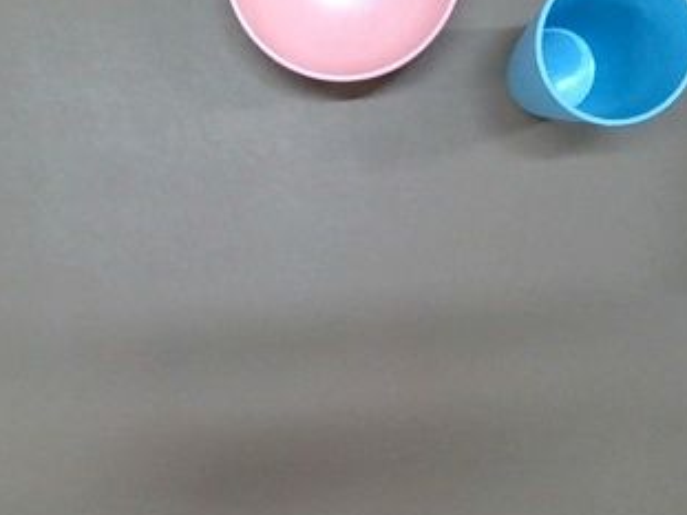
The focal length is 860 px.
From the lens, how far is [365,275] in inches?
21.86

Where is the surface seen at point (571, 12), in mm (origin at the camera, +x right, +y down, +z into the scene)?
(130, -142, 521)

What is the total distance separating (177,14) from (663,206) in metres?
0.330

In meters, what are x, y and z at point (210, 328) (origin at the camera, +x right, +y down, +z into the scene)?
(-0.087, 0.046, 0.549)

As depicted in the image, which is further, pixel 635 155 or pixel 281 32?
pixel 635 155

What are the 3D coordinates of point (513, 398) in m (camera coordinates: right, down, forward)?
(0.109, 0.093, 0.567)

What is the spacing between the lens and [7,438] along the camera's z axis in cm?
54.2

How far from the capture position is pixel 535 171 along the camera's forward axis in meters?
0.561

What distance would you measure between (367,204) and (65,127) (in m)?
0.199

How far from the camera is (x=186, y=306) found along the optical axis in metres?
0.547

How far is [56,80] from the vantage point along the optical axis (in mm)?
533

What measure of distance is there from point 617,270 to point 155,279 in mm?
296

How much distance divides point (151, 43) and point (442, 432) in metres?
0.312

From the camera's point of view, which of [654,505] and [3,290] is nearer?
[3,290]

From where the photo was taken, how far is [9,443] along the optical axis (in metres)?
0.543

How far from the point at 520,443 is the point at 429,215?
16.1 cm

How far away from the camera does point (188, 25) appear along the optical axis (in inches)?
21.18

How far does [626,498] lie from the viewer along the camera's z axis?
0.577 m

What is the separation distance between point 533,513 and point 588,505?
37 mm

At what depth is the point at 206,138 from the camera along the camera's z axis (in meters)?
0.543
